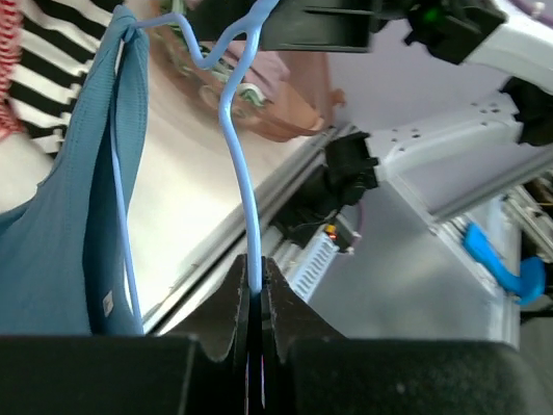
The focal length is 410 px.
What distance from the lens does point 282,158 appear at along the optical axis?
714mm

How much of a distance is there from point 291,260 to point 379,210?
0.289m

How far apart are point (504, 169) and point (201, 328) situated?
0.888m

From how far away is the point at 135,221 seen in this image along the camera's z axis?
489 mm

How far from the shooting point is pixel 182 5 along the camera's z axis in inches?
24.79

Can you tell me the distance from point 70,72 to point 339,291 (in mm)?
485

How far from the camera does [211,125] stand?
2.122 feet

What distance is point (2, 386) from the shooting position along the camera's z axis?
0.100ft

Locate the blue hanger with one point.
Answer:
(241, 159)

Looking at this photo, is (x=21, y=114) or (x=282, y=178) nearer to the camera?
(x=21, y=114)

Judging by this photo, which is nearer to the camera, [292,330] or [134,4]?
[292,330]

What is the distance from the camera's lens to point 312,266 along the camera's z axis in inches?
24.75

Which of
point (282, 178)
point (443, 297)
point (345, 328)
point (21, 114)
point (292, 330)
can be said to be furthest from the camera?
point (443, 297)

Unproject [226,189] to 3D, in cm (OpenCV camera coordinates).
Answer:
(-7.5, -2.6, 60.3)

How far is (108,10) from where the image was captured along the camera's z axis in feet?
1.473

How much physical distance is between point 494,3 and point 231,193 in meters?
0.391

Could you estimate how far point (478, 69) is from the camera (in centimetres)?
75.5

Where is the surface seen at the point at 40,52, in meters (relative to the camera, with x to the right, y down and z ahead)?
(-0.268, -0.175, 0.444)
